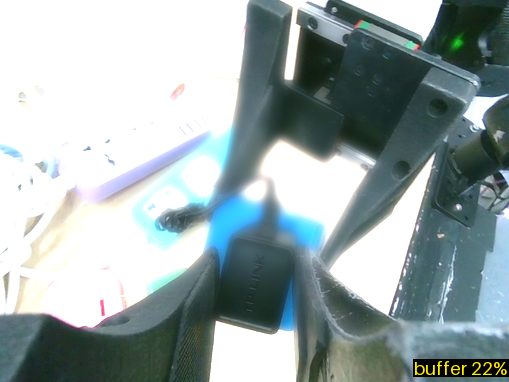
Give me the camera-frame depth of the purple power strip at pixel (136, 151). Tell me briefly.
12.9 inches, roughly.
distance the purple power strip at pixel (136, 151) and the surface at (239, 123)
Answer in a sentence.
It comes to 6.7 inches.
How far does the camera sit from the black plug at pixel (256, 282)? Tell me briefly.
Maybe 5.0 inches.
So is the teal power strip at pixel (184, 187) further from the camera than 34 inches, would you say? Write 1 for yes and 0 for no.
0
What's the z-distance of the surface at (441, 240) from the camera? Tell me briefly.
17.6 inches.
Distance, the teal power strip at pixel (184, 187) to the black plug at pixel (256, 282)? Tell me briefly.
Looks like 9.2 inches.
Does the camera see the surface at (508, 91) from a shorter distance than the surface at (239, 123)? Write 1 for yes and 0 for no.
0
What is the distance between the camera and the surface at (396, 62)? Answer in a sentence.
I'd estimate 5.9 inches.
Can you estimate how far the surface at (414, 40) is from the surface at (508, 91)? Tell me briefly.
approx 5.7 inches
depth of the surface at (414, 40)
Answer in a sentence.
I'd say 5.9 inches.
